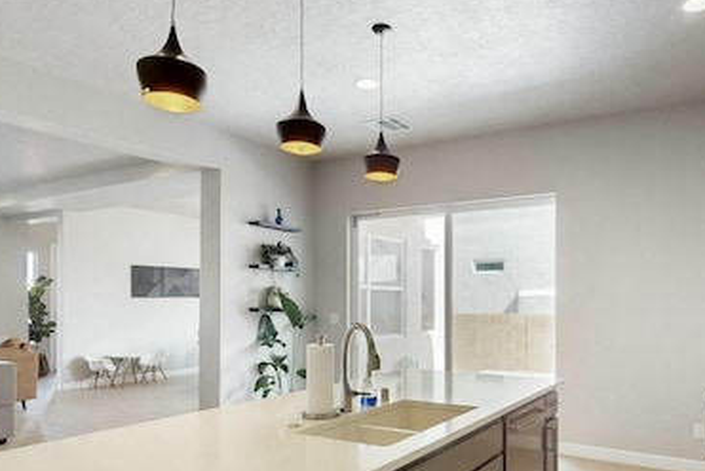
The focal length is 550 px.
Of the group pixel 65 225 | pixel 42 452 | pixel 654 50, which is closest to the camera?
pixel 42 452

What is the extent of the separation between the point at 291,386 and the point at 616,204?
147 inches

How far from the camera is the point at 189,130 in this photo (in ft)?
16.9

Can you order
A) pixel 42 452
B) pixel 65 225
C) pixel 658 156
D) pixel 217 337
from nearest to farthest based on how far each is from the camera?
pixel 42 452, pixel 658 156, pixel 217 337, pixel 65 225

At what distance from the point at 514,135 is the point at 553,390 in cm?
290

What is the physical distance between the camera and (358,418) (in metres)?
2.20

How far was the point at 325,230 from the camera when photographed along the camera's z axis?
6.38 metres

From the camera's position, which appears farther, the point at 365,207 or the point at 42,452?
the point at 365,207

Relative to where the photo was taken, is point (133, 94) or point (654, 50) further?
point (133, 94)

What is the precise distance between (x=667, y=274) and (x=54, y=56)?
4688mm

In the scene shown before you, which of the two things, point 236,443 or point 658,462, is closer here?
point 236,443

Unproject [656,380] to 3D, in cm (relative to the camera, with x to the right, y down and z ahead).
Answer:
(247, 118, 420)

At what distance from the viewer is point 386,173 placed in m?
3.17

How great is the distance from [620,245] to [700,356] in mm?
1072

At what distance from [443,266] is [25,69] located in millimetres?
3727

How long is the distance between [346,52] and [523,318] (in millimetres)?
2857

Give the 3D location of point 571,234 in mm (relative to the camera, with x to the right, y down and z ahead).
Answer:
(1919, 1, 4730)

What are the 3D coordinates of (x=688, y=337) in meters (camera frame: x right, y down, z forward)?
(2.67, 0.80, 4.11)

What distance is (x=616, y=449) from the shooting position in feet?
14.1

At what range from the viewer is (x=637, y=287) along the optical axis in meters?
4.38

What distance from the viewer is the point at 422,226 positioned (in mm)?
5953

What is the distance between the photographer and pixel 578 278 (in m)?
4.65

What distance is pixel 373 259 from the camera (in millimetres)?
6287
